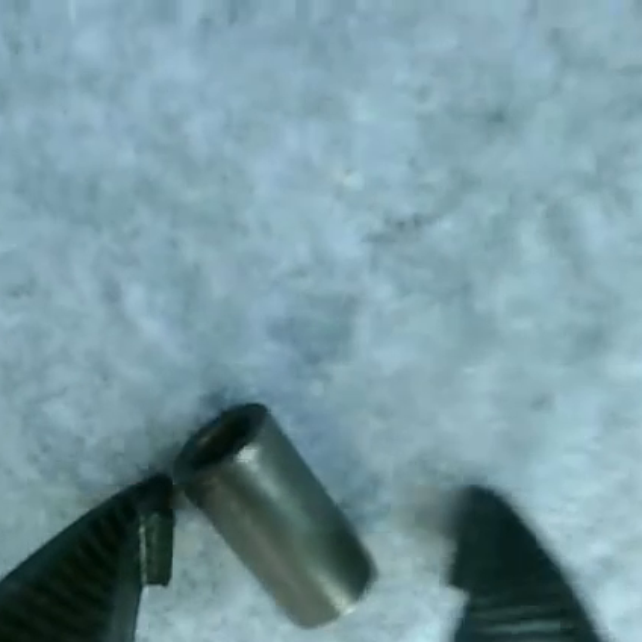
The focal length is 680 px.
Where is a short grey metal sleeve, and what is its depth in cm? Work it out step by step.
Position in the image: (267, 509)
Edges: (206, 426), (344, 614)
Size in the image = √((344 - 206)² + (614 - 426)²) = 233 px
Actual size ≈ 3.7 cm
Distance from the camera = focal length × actual size / size in the image = 680 × 3.7 / 233 = 10.8 cm
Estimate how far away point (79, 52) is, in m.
0.087
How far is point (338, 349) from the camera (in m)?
0.104
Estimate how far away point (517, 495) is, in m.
0.114
